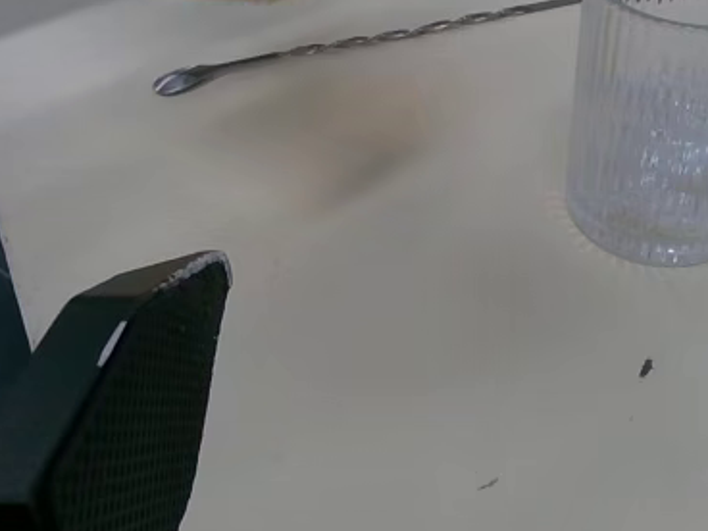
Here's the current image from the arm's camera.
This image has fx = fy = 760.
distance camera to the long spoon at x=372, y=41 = 36.1 cm
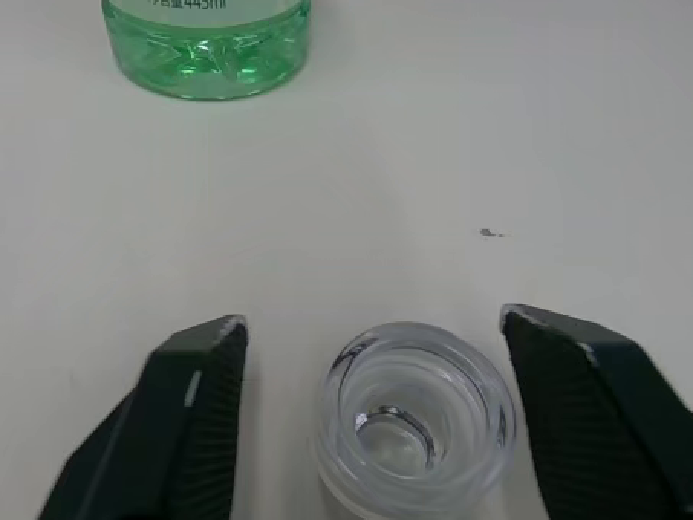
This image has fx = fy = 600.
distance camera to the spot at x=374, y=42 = 20.4 cm
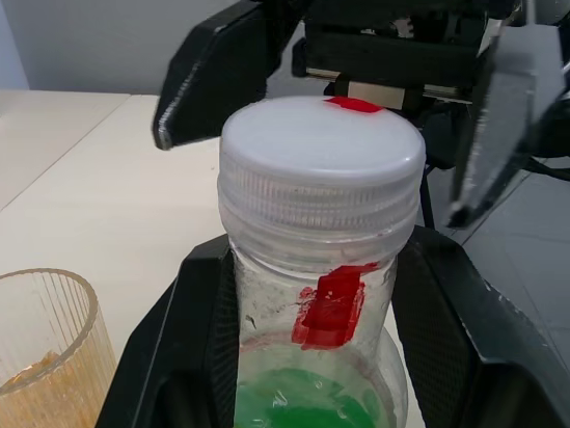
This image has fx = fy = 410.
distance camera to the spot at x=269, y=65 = 12.5 cm
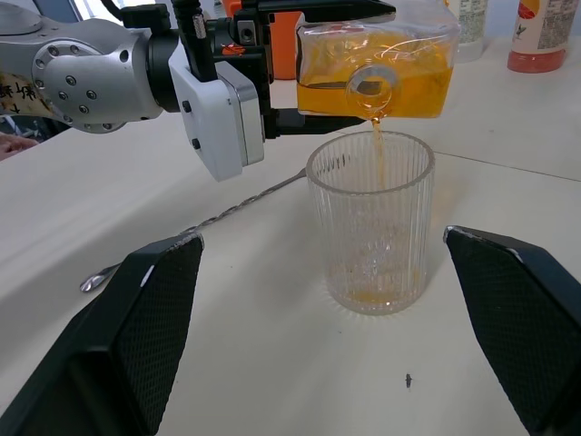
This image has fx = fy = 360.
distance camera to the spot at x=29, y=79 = 20.6 cm
